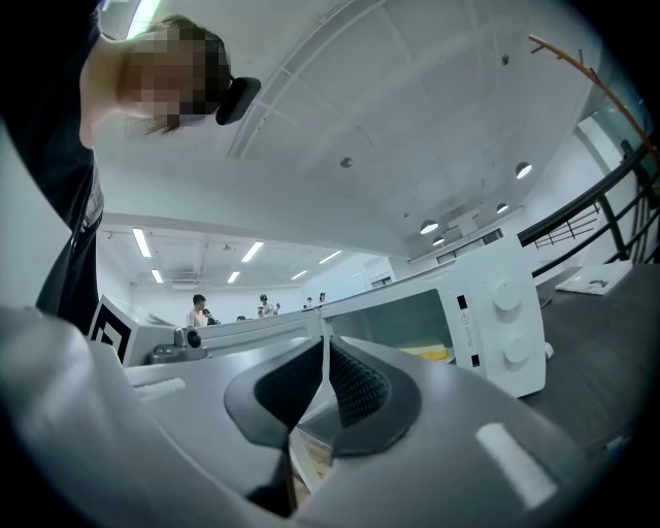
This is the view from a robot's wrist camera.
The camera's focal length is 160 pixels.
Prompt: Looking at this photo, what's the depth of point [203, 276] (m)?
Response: 4.564m.

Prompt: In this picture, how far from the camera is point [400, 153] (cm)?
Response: 259.9cm.

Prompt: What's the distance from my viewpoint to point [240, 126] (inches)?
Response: 60.6in.

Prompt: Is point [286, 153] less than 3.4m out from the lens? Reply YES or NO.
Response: YES.

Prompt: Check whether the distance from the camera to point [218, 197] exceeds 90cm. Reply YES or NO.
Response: YES.

